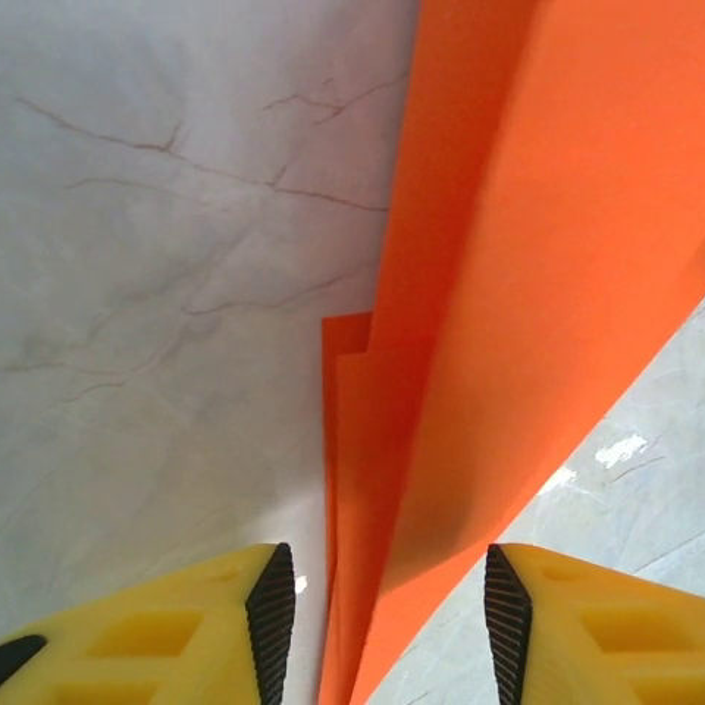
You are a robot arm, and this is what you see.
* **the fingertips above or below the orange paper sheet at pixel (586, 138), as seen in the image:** below
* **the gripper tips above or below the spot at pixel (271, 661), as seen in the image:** above
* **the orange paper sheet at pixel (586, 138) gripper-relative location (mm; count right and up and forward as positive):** 30, 63, 25
